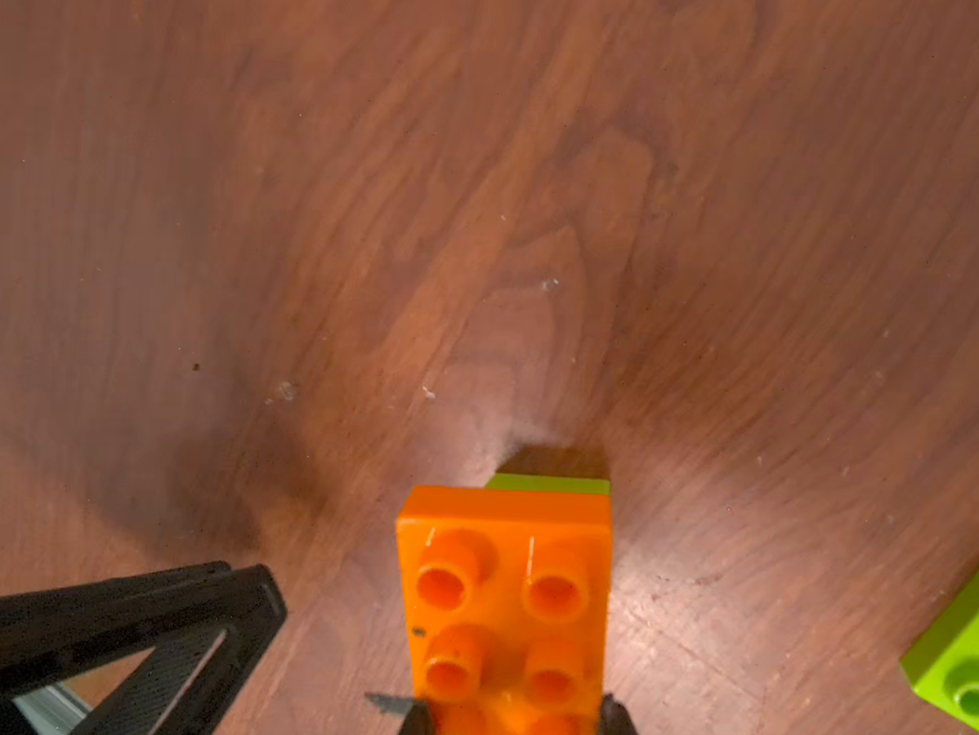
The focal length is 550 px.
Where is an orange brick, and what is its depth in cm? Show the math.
Pixel: (507, 555)
Edges: (413, 667), (602, 675)
Span in the image = √((602 − 413)² + (675 − 667)²) = 189 px
Physical span ≈ 3.1 cm
Depth = focal length × physical span ÷ span in the image = 550 × 3.1 ÷ 189 = 9.0 cm
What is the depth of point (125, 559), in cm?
19.2
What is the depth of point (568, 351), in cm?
13.7
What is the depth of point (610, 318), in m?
0.13
